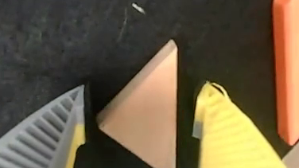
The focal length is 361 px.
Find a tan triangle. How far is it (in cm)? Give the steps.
Location: (143, 113)
Endpoints: (102, 110), (176, 110)
Apparent span = 176 − 102 = 74 px
Real span ≈ 2.4 cm
Depth = focal length × real span / apparent span = 361 × 2.4 / 74 = 11.7 cm
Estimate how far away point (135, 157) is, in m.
0.124
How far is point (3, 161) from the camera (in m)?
0.090
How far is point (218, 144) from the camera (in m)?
0.096
